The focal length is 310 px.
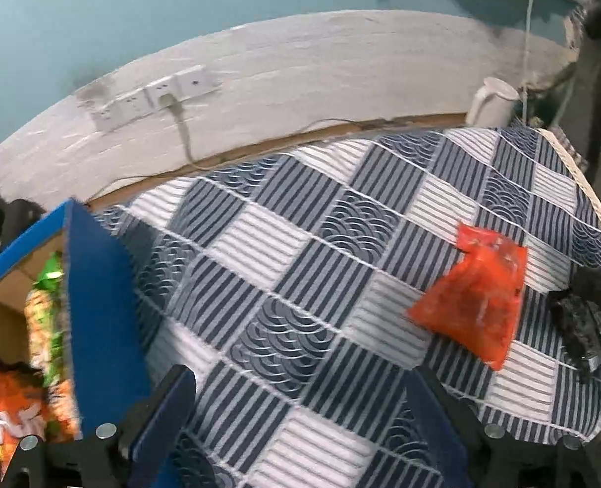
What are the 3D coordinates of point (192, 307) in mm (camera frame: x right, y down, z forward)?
(-96, 55, 255)

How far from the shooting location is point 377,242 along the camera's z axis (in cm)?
30.1

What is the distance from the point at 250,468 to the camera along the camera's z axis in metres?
0.181

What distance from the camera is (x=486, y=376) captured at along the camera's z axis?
218mm

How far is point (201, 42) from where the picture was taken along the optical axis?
581 mm

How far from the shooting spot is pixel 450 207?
319 millimetres

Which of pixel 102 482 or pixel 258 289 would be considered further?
pixel 258 289

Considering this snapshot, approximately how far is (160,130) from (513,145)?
82.3 cm

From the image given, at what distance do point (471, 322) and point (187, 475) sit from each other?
0.277m

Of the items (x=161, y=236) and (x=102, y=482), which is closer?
(x=102, y=482)

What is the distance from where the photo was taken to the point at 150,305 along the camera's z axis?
10.80 inches

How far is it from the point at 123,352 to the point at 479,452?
9.88 inches

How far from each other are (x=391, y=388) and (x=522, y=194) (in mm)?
310

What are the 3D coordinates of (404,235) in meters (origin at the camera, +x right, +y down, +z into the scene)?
(0.107, -0.011, 0.304)

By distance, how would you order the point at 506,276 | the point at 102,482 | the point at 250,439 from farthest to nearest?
the point at 506,276 > the point at 250,439 > the point at 102,482

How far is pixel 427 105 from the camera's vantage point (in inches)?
34.41

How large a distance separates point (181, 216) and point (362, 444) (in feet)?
0.925

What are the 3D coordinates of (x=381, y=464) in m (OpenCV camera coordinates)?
(0.064, 0.168, 0.183)

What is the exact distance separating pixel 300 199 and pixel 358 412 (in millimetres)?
214

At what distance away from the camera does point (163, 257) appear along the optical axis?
298mm

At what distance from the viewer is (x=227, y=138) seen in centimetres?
84.9

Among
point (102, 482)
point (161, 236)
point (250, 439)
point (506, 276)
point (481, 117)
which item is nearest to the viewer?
point (102, 482)
